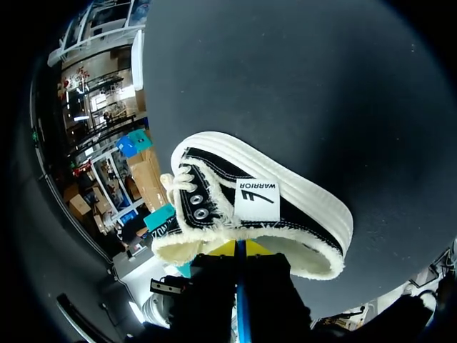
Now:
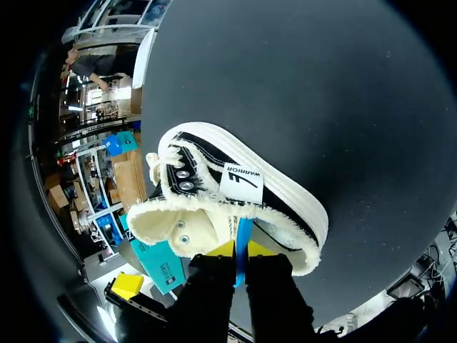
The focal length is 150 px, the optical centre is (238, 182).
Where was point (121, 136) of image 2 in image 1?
[133, 135]
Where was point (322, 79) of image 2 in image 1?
[336, 76]
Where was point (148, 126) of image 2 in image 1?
[156, 129]
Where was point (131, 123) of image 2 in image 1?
[140, 120]
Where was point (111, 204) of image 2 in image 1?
[134, 201]
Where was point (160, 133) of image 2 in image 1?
[169, 137]
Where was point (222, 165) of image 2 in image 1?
[234, 181]
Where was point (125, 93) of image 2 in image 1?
[129, 91]
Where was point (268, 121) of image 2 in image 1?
[279, 126]
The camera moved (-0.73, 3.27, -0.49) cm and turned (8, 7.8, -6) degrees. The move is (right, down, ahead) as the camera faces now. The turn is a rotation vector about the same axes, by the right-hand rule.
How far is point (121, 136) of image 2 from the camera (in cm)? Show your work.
Same point in image 1: (133, 135)
Lens distortion: too large to triangulate
Depth: about 111.8 cm
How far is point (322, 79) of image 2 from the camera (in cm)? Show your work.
Same point in image 1: (336, 76)
Lens distortion: too large to triangulate
Depth: about 9.3 cm
